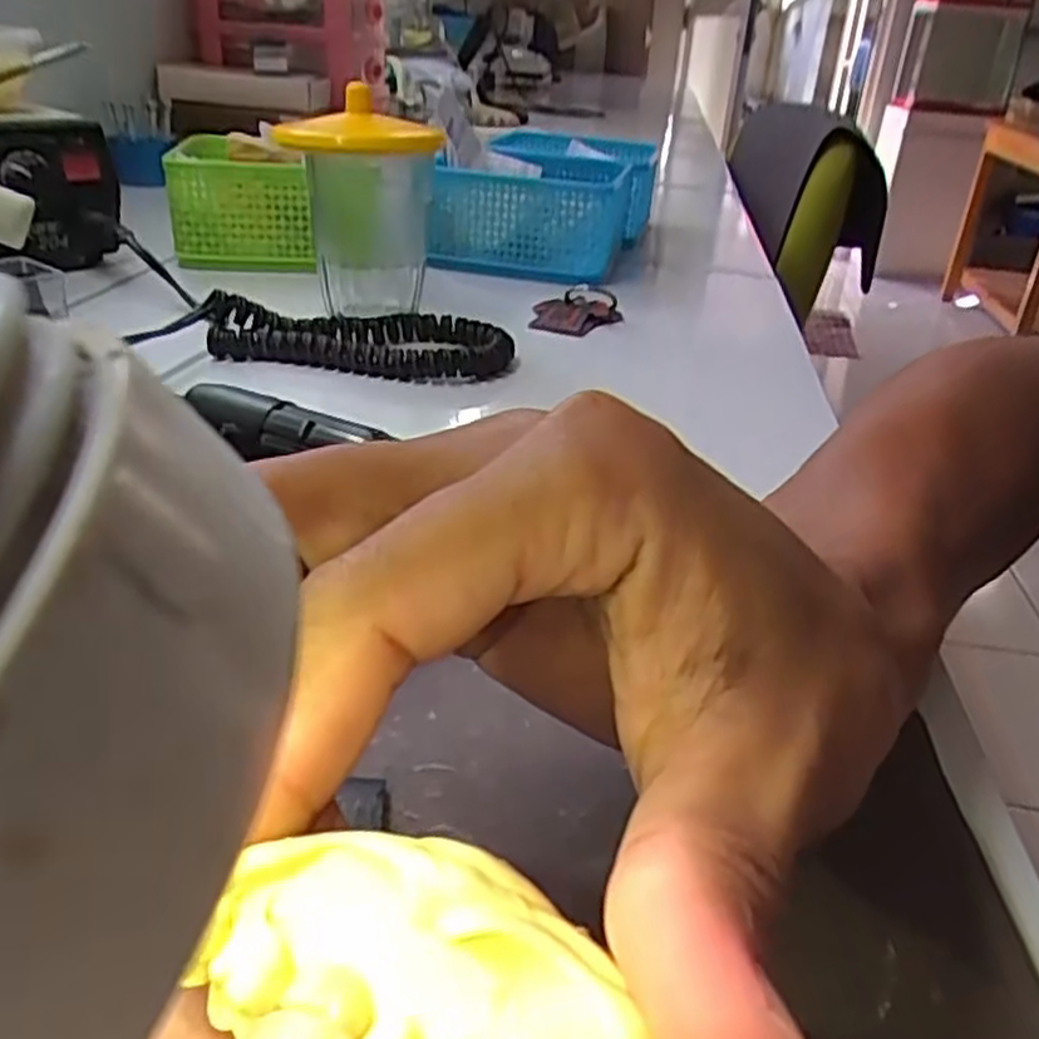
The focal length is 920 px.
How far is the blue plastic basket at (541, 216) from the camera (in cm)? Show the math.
Edges: (430, 206), (651, 206)
True span ≈ 16.7 cm
Span in the image = 651 - 430 = 221 px
Distance = focal length * true span / span in the image = 920 * 16.7 / 221 = 69.5 cm
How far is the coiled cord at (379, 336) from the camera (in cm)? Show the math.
Edges: (209, 326), (513, 358)
True span ≈ 15.2 cm
Span in the image = sqrt((513 - 209)^2 + (358 - 326)^2) = 306 px
Distance = focal length * true span / span in the image = 920 * 15.2 / 306 = 45.7 cm
